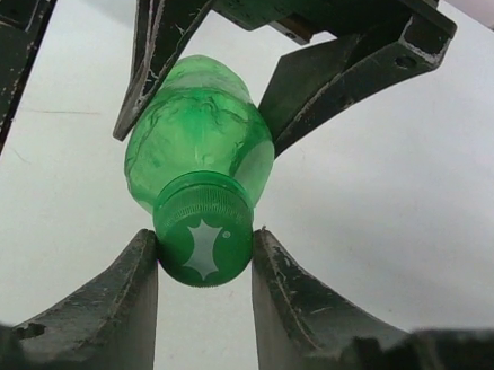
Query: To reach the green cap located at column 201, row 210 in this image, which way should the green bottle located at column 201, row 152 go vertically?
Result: down
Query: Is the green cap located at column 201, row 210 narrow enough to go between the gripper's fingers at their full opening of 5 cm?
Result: Yes
